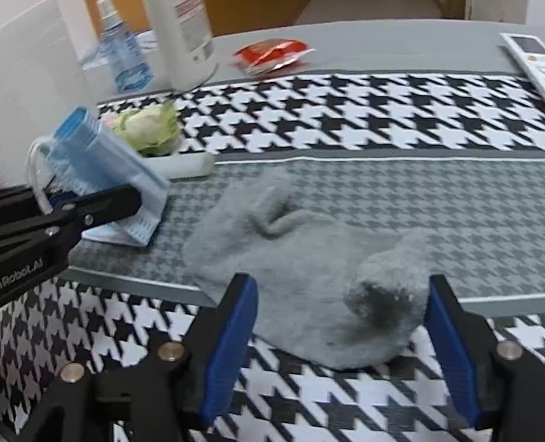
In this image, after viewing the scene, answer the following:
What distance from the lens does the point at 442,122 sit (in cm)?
23.5

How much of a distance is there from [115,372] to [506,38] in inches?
16.53

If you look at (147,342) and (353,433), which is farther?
(147,342)

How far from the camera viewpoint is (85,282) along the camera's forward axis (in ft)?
0.703

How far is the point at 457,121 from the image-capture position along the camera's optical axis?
0.233 meters

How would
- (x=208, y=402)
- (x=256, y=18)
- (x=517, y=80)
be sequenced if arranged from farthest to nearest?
(x=256, y=18) > (x=517, y=80) > (x=208, y=402)

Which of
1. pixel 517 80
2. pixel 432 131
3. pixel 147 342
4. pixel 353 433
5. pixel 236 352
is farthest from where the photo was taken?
pixel 517 80

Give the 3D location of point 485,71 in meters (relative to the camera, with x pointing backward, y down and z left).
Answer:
(-0.274, -0.142, -0.199)

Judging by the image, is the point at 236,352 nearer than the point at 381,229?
Yes

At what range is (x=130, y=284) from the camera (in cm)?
20.5

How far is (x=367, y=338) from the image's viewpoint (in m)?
0.142

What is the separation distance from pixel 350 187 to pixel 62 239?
16.4cm

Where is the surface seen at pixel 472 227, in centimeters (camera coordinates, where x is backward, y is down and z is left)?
(-17.2, 0.5, -10.7)

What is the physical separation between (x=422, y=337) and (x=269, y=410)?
0.245 feet

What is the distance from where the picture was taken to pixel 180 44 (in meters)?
0.321

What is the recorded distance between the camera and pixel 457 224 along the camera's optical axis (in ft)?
0.577

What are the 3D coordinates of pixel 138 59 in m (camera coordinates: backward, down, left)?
(-0.394, -0.194, 0.176)

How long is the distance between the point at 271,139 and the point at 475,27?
0.317 m

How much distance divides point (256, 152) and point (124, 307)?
142 millimetres

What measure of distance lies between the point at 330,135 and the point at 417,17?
2745 millimetres

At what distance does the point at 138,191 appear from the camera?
0.202 m

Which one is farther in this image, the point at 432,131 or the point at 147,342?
the point at 432,131

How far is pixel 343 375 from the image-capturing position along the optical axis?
0.142 metres
